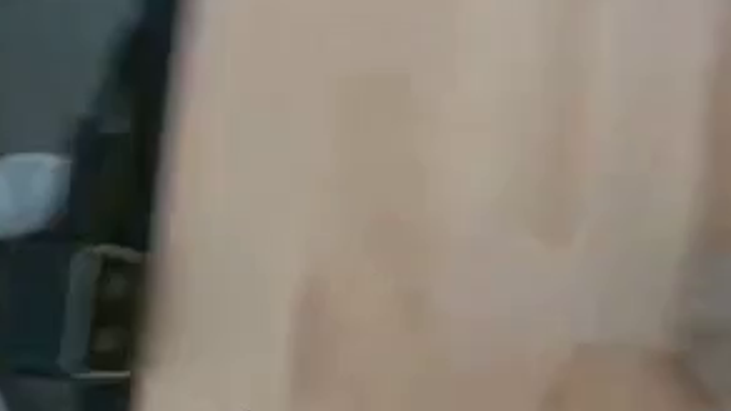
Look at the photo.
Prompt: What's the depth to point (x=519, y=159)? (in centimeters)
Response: about 29 centimeters

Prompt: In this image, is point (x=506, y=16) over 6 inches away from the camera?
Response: yes

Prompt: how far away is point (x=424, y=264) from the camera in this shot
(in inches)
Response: about 11 inches

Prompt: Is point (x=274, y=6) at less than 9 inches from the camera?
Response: no

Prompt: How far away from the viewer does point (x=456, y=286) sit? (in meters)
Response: about 0.29 meters

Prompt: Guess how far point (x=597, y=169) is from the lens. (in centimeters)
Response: about 29 centimeters

